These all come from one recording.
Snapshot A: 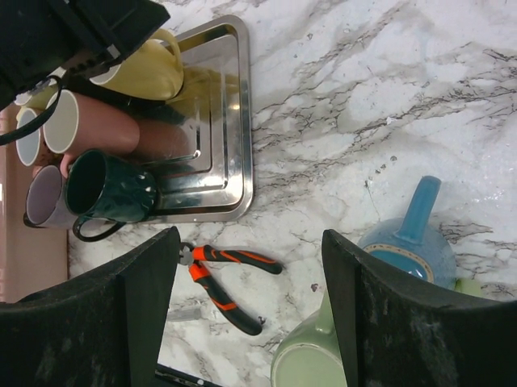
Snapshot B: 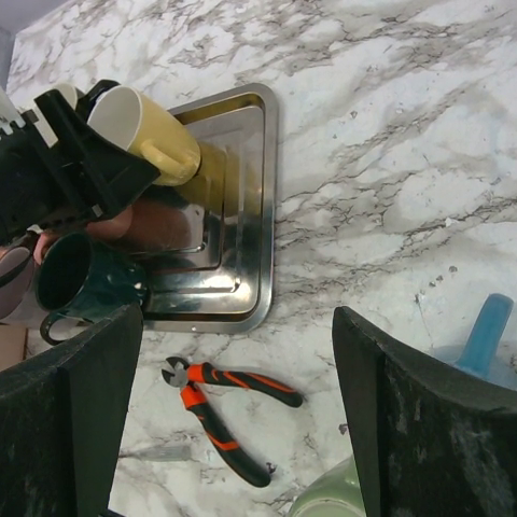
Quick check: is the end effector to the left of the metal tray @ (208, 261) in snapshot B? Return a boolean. false
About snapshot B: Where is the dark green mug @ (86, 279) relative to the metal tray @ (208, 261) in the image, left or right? left
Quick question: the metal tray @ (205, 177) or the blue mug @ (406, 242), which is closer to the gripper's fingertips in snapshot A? blue mug
